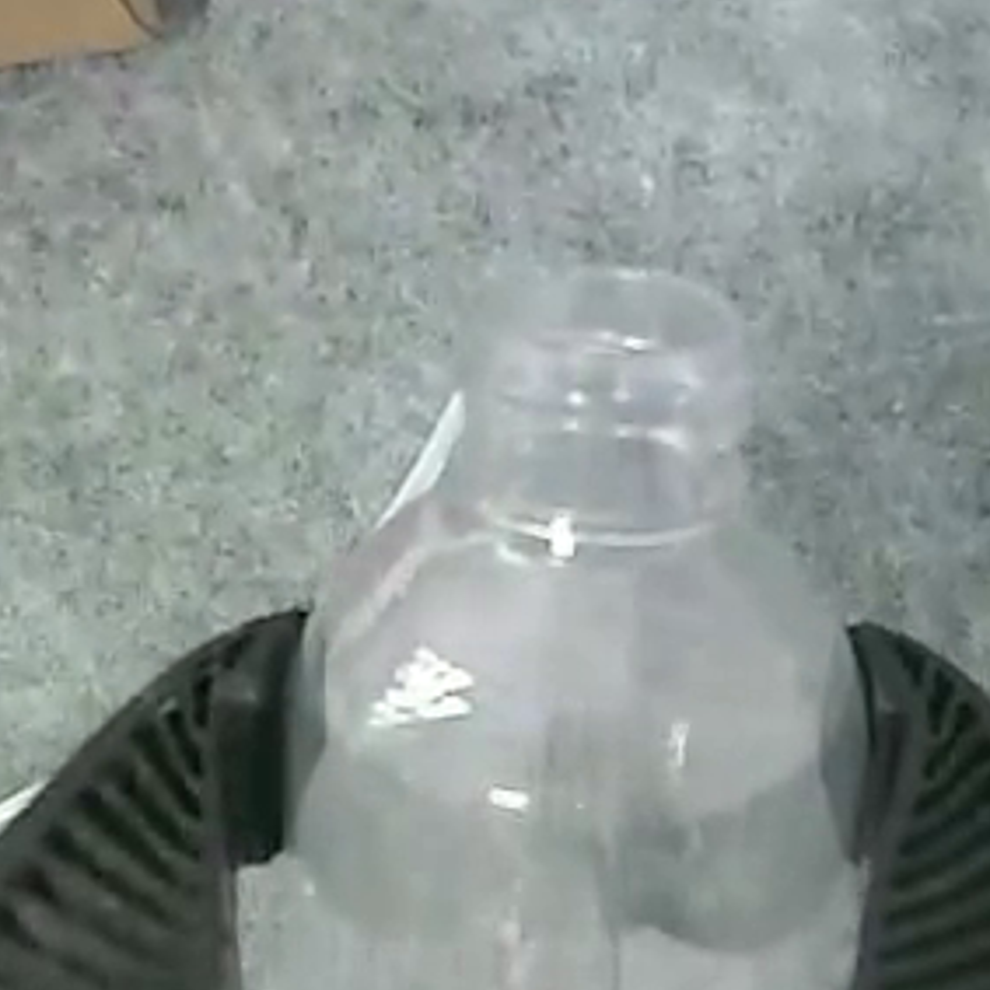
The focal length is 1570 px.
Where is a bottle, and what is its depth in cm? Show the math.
Position in the image: (582, 715)
Edge pixels: (291, 758), (861, 773)
Apparent span = √((861 − 291)² + (773 − 758)²) = 570 px
Real span ≈ 4.5 cm
Depth = focal length × real span ÷ apparent span = 1570 × 4.5 ÷ 570 = 12.4 cm
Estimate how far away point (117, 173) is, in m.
0.219
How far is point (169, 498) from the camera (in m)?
0.210
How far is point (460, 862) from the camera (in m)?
0.124
